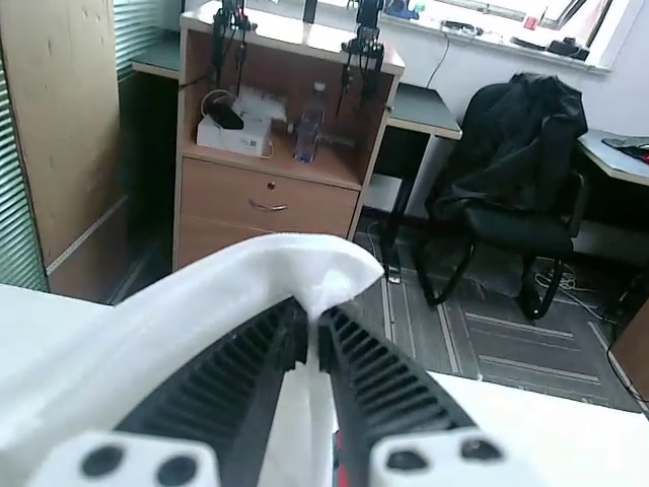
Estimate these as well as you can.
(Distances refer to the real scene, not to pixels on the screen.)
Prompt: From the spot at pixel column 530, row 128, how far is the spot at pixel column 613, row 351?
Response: about 1.00 m

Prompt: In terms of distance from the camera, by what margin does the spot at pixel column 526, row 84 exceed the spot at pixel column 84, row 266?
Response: about 0.38 m

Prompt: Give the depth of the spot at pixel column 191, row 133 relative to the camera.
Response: about 1.46 m

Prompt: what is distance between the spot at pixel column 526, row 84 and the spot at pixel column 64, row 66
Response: about 1.64 m

